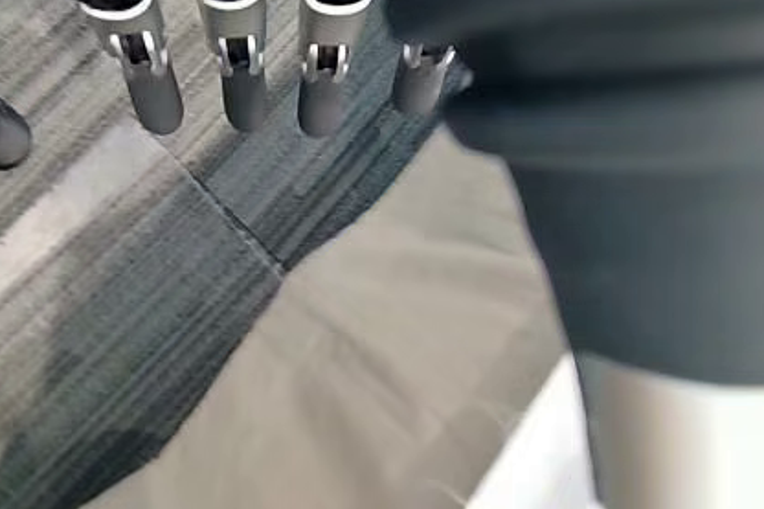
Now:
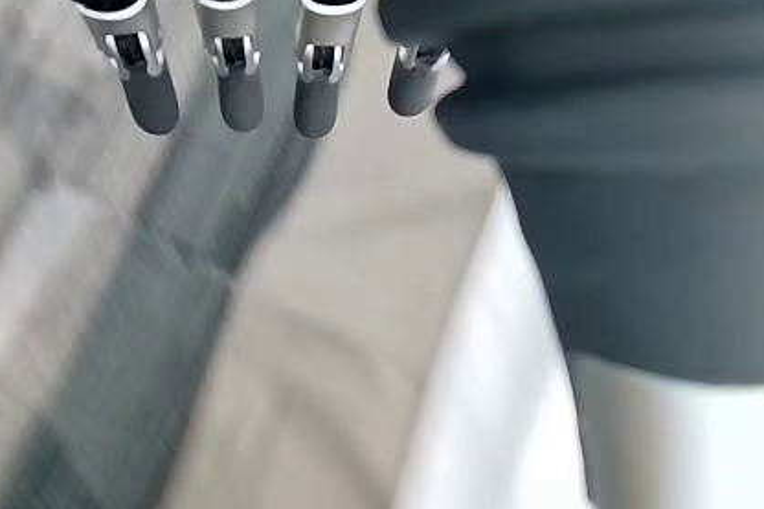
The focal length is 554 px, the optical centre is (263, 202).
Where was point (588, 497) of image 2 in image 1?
on the gripper
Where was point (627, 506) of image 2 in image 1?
on the gripper
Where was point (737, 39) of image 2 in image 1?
on the gripper
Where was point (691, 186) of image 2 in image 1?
on the gripper
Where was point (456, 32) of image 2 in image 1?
on the gripper
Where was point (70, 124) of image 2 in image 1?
hidden
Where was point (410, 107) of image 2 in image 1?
on the gripper
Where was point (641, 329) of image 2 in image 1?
on the gripper
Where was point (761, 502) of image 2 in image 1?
on the gripper
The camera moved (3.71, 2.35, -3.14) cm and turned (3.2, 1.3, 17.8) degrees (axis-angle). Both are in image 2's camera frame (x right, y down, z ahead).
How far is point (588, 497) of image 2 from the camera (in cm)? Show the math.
Same point in image 1: it moves with the camera, so can't triangulate
Estimated depth ≈ 7.9 cm
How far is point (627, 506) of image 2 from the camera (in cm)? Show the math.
Same point in image 1: it moves with the camera, so can't triangulate
Estimated depth ≈ 7.2 cm
